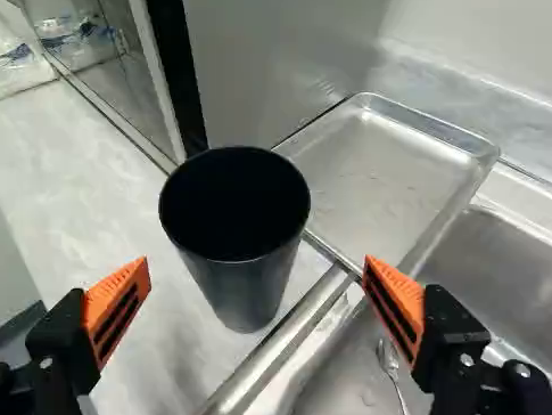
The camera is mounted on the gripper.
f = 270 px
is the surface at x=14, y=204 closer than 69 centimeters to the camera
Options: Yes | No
Yes
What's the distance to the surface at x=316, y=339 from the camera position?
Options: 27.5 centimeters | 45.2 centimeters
27.5 centimeters
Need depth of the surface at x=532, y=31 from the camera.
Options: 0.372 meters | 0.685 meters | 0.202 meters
0.372 meters
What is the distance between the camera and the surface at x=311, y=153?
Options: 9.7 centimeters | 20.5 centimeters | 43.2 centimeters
43.2 centimeters
